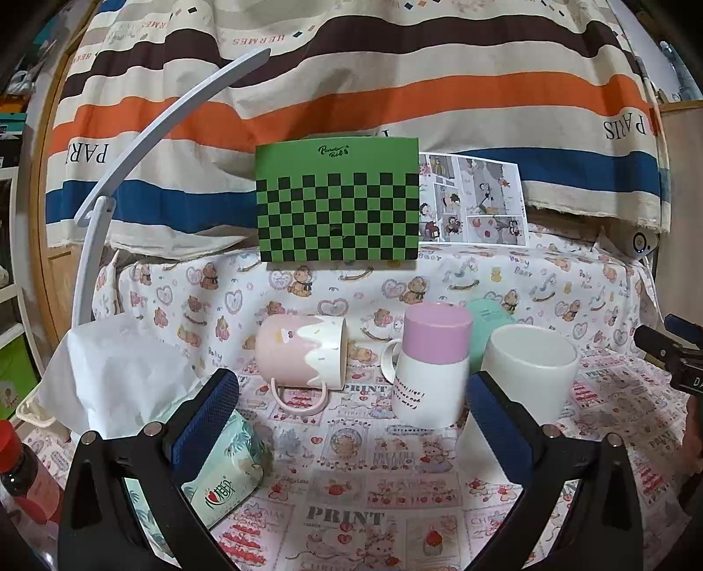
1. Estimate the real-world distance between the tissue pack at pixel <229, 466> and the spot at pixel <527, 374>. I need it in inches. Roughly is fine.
About 8 inches apart.
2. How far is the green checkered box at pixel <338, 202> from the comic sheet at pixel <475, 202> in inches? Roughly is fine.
10 inches
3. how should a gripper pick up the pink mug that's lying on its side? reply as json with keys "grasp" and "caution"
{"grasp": "close the fingers gently around the body, clear of the handle", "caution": "it could roll, so approach slowly and don't knock it"}
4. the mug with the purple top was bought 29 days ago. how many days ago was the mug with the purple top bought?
it was bought 29 days ago.
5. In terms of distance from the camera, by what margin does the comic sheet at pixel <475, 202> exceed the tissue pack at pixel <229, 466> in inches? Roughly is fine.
Just about 9 inches.
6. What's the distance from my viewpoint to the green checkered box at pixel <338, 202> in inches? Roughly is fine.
Its depth is about 11 inches.
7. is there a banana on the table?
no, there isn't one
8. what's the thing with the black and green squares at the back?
it's a green box with a black checkered pattern.
